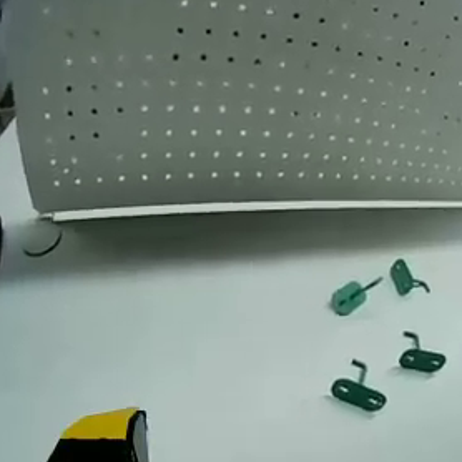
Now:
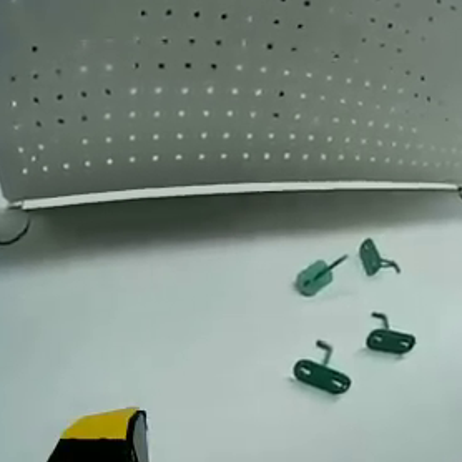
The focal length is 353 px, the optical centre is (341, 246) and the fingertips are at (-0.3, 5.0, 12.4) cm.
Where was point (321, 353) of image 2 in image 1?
[356, 372]
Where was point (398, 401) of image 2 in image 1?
[427, 418]
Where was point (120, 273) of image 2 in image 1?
[155, 289]
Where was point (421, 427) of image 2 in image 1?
[449, 443]
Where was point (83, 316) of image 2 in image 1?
[120, 332]
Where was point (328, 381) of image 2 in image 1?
[364, 399]
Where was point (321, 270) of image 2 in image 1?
[356, 290]
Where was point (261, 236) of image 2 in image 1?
[295, 255]
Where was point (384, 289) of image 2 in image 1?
[415, 309]
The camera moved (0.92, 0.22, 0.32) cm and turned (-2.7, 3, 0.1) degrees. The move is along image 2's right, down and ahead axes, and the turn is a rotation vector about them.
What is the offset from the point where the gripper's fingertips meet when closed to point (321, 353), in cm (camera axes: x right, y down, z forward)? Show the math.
In image 1: (356, 372)
Lens distortion: too large to triangulate
Estimated depth ≈ 28.7 cm
Right of the camera ≈ -1.7 cm
Down from the camera ≈ 9.0 cm
From the fingertips = (right, down, depth) - fingertips = (-1.7, 9.0, 28.7) - (-0.3, 5.0, 12.4) = (-1.4, 4.0, 16.3) cm
If I closed now, would that point be between the fingertips? no
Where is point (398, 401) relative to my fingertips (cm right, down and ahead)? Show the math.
In image 1: (427, 418)
Lens distortion: too large to triangulate
Estimated depth ≈ 27.3 cm
Right of the camera ≈ 4.7 cm
Down from the camera ≈ 12.9 cm
From the fingertips = (right, down, depth) - fingertips = (4.7, 12.9, 27.3) - (-0.3, 5.0, 12.4) = (5.0, 7.9, 14.9) cm
If I closed now, would that point be between the fingertips? no
